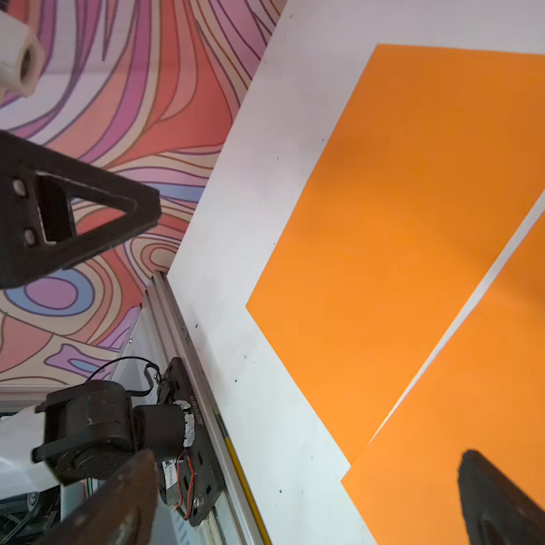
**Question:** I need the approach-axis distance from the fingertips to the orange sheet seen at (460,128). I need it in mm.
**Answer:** around 205 mm

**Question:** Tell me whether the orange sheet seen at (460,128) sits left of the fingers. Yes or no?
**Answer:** no

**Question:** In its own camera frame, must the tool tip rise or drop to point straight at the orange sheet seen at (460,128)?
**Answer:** up

